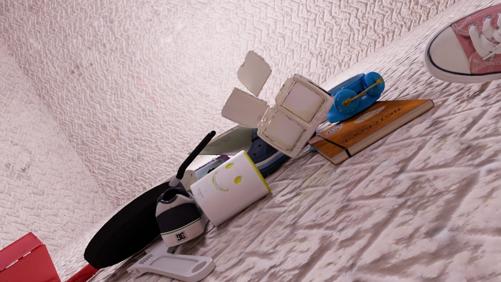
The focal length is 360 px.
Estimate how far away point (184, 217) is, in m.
0.59
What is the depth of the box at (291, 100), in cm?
67.1
